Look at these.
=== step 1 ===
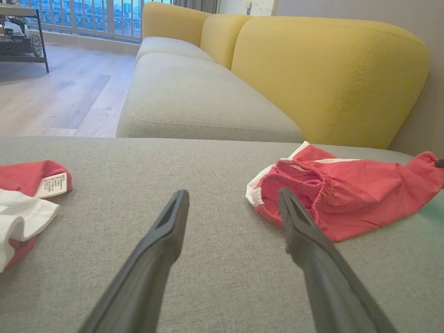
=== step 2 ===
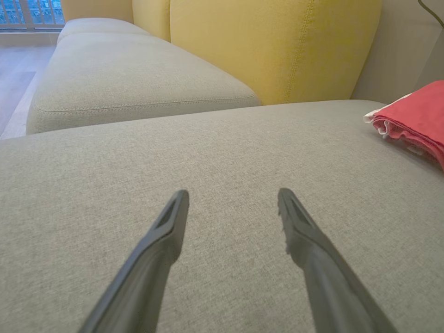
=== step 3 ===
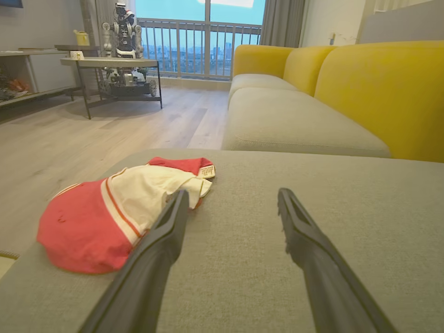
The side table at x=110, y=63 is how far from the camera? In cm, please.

194 cm.

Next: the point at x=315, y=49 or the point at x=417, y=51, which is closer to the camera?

The point at x=417, y=51.

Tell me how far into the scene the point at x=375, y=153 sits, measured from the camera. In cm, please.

72 cm.

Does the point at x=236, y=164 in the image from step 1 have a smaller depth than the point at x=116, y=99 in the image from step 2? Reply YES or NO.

YES.

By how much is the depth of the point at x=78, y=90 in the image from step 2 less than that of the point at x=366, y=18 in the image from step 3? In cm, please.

109 cm.

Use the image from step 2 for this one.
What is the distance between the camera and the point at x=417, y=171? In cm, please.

26 cm.

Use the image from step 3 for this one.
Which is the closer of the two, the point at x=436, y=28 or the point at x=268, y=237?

The point at x=268, y=237.

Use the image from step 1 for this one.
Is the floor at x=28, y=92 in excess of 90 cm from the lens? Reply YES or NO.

YES.

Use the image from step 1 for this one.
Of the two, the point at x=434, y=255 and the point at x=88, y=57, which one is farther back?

The point at x=88, y=57.

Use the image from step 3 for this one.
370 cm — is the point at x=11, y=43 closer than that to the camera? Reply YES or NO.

YES.

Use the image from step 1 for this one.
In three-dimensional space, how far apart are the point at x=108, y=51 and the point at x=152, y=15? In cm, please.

110 cm.

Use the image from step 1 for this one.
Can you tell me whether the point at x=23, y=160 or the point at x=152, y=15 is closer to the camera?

The point at x=23, y=160.

